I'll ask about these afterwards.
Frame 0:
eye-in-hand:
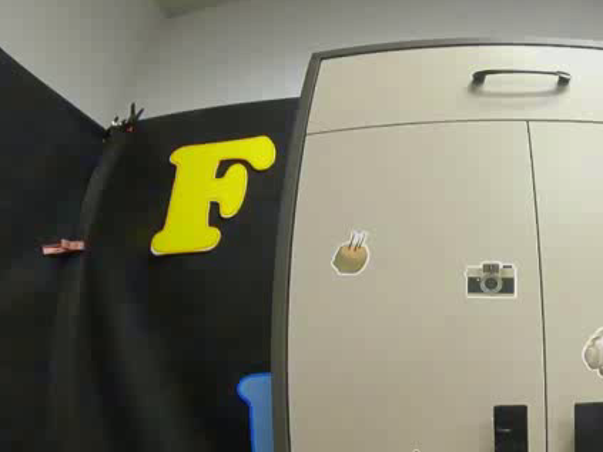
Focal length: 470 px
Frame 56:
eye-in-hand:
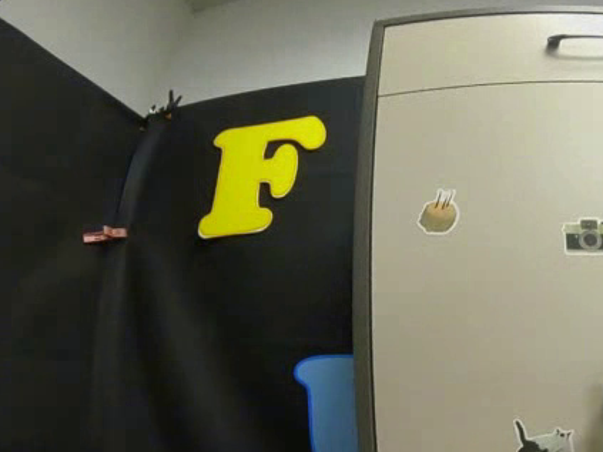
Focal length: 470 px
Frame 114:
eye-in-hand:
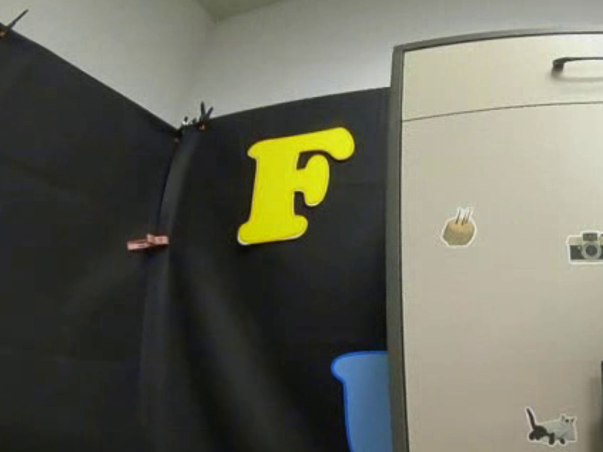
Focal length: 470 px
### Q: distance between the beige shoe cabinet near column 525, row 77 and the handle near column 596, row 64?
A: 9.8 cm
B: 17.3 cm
A

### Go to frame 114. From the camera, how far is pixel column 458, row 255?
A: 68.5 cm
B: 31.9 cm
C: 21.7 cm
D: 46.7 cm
D

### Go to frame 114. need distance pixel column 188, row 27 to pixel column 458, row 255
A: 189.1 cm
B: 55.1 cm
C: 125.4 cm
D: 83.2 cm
A

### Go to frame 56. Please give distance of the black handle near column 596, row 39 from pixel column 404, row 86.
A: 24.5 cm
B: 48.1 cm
A

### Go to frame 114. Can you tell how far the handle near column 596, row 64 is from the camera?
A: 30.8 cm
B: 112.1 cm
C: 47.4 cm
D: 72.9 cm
C

